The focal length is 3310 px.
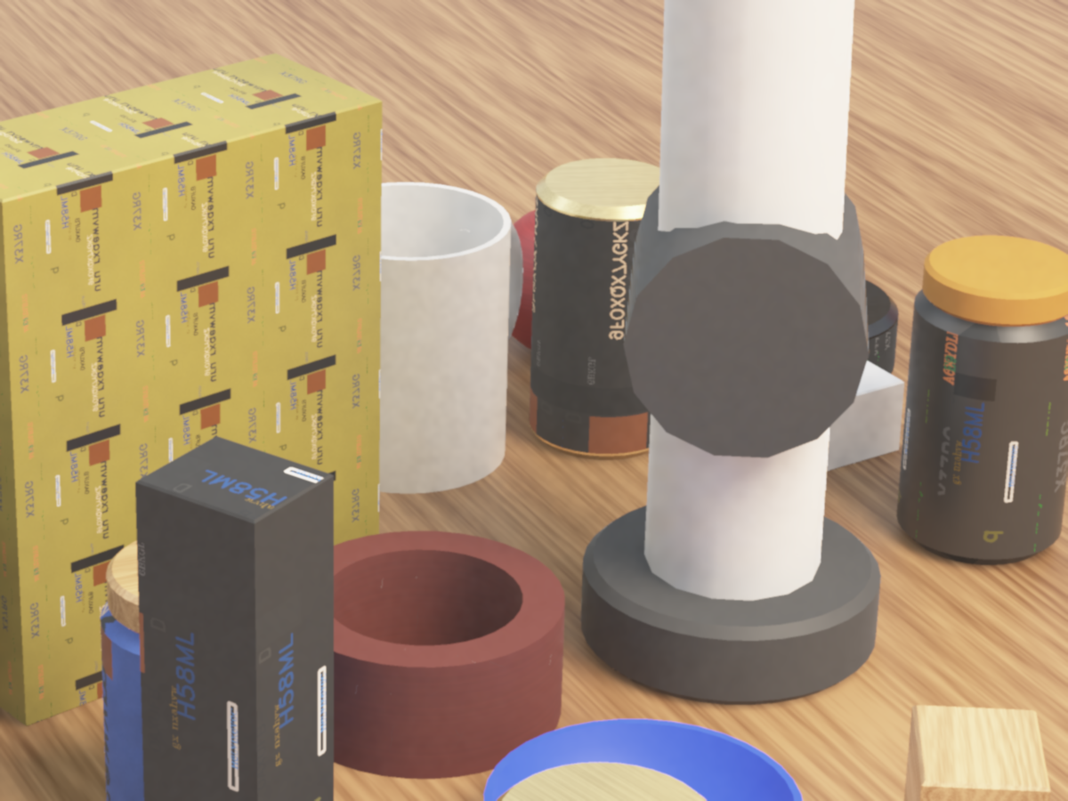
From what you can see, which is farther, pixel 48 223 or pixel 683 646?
pixel 683 646

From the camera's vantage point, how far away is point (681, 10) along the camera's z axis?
3.958ft

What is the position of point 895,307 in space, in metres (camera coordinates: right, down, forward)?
(0.171, -0.044, 1.562)

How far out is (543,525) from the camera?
4.661 feet

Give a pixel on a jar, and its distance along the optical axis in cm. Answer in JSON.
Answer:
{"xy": [987, 401], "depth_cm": 136.0}

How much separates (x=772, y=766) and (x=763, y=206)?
206 millimetres

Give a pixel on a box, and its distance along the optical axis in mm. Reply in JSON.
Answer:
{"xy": [174, 327], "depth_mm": 1239}

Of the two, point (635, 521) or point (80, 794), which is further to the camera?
point (635, 521)

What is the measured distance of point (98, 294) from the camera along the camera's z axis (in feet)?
3.968

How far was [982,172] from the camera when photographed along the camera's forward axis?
181.3 centimetres

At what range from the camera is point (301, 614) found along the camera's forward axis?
1048 millimetres

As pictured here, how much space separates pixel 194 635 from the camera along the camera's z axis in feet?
3.428

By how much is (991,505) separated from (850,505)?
0.084m

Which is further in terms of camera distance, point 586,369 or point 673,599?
point 586,369

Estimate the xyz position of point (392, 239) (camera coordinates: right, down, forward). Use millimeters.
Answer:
(-63, -72, 1485)

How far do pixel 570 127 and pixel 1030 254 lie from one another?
0.521m

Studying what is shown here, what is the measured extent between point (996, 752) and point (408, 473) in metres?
0.387

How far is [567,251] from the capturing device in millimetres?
1438

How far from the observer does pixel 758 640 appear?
4.173 feet
